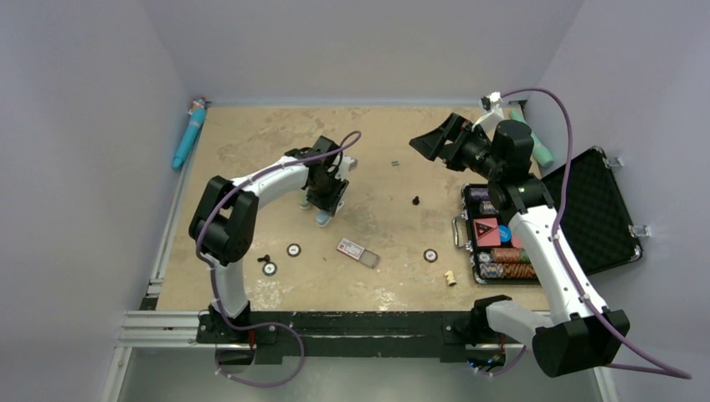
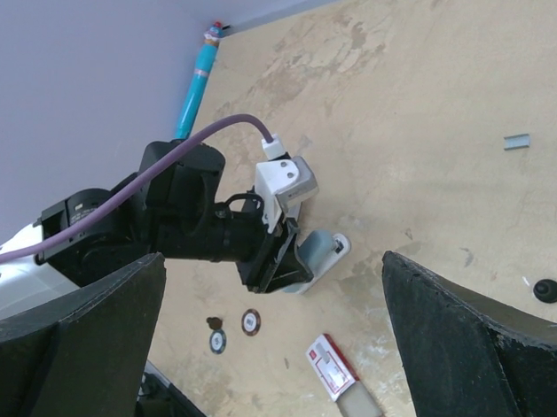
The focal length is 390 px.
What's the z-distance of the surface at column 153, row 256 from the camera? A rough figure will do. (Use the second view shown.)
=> 14 cm
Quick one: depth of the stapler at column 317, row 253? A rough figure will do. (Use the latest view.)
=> 46 cm
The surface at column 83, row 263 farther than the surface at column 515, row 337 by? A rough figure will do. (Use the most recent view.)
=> 25 cm
